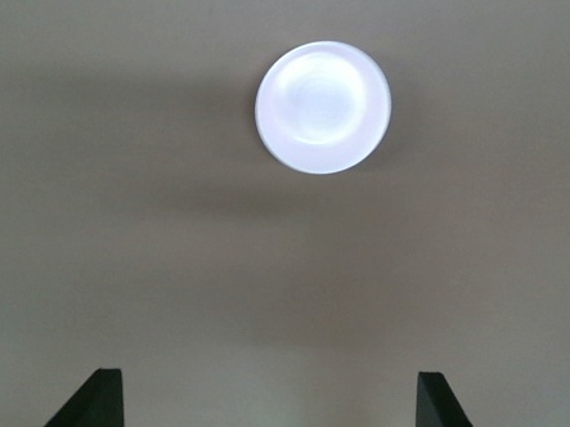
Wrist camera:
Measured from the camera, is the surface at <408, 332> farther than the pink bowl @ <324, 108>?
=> Yep.
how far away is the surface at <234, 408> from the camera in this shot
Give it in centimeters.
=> 64.2cm.
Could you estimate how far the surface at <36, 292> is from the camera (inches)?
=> 22.1in.
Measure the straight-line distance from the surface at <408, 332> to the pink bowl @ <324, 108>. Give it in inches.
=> 11.6in.
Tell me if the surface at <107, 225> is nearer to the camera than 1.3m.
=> Yep.
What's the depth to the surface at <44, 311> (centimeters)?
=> 57.1cm.
